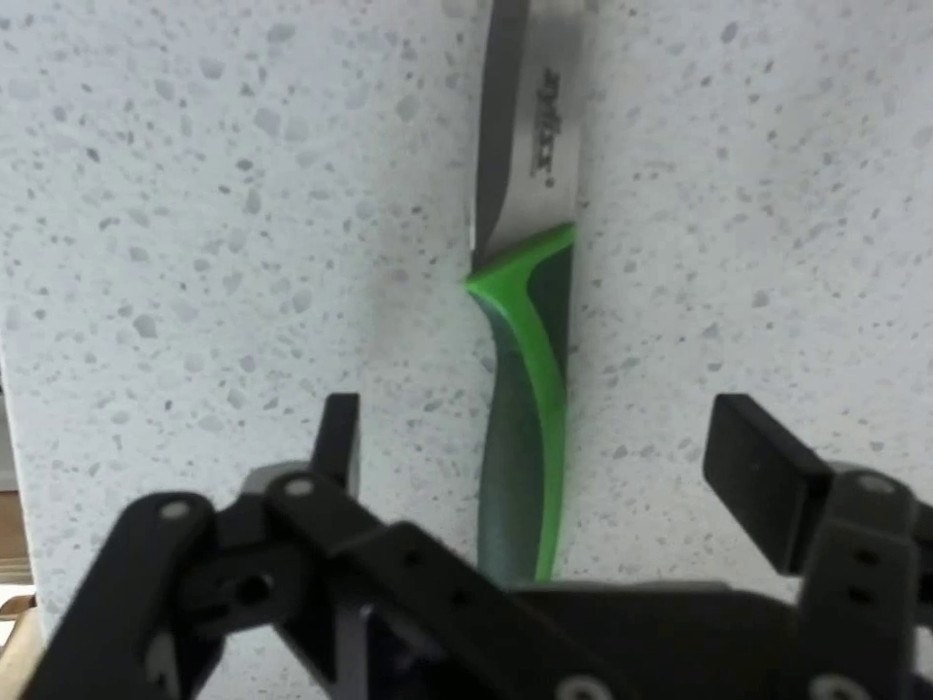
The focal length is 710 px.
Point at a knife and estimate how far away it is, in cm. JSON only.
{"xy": [530, 98], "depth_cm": 14.9}
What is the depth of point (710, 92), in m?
0.16
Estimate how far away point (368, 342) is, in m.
0.17
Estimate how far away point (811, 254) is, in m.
0.17
